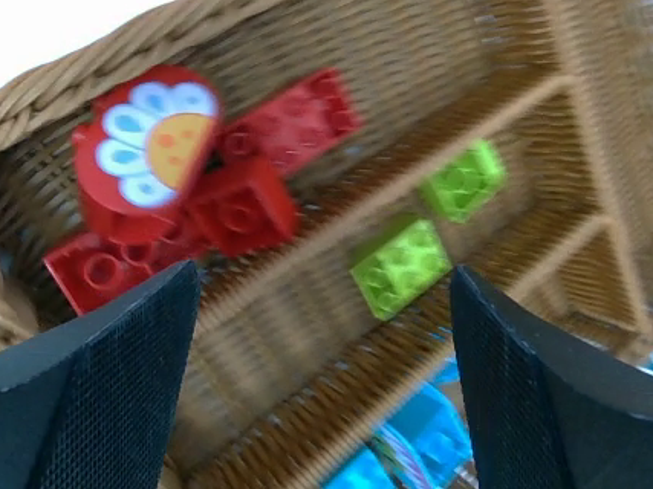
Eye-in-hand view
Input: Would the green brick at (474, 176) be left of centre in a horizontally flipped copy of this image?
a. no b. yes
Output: b
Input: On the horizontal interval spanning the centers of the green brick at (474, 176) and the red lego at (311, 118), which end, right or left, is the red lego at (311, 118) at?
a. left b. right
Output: a
